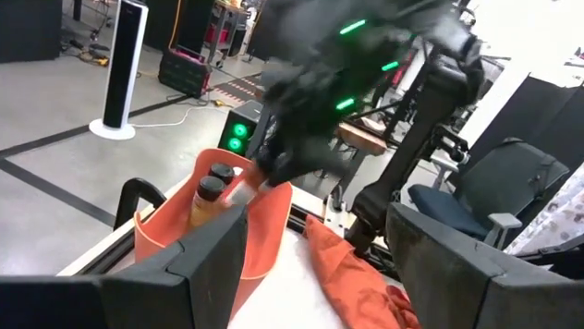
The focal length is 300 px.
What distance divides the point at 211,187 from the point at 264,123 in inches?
48.50

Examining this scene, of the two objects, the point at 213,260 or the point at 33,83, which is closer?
the point at 213,260

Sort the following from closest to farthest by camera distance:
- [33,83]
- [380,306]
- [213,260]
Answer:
[213,260] → [380,306] → [33,83]

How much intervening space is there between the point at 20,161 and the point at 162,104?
1.406 m

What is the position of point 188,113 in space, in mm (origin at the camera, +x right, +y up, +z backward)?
(-1017, 506, -2959)

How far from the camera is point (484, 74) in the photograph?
464mm

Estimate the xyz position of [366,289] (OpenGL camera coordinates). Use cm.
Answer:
(13.3, -22.3, -53.1)

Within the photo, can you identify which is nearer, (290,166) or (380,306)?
(290,166)

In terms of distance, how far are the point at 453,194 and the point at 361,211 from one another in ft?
6.704

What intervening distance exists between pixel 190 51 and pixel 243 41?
6.223 feet

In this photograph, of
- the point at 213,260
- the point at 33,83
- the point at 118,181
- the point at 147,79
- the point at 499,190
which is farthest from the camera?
the point at 147,79

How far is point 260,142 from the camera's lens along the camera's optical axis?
1.742 meters

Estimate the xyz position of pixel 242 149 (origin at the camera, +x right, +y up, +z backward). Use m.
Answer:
(-0.369, 0.114, -2.246)

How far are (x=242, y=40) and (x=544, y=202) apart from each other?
4.790m

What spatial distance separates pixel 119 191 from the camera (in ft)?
5.572

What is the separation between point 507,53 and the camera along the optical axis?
418.5 cm

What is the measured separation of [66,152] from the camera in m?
1.795

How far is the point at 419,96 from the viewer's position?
1.726 ft

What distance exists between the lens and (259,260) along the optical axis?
1.653 feet

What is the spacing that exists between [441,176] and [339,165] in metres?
2.341

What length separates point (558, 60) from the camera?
12.694 feet

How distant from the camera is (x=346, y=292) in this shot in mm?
519
